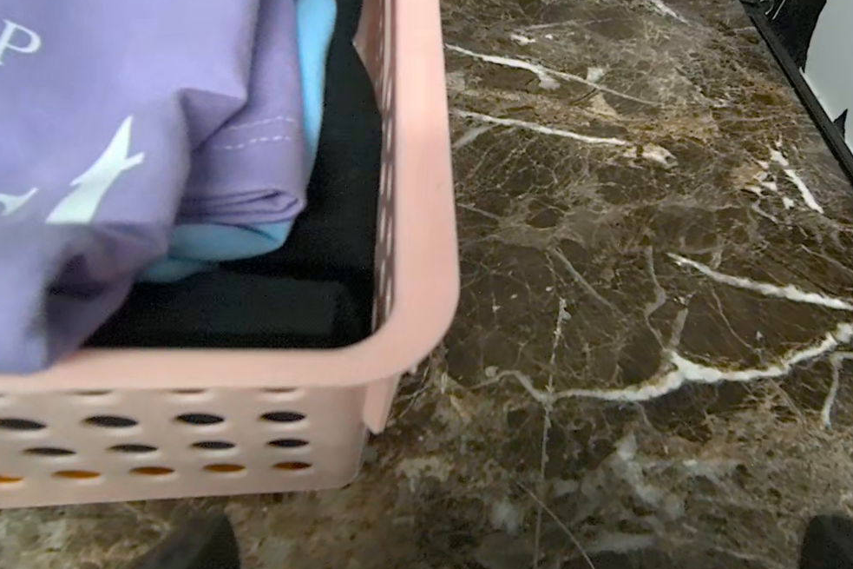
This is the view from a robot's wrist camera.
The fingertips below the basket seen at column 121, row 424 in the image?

yes

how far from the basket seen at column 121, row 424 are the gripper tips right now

7.5 cm

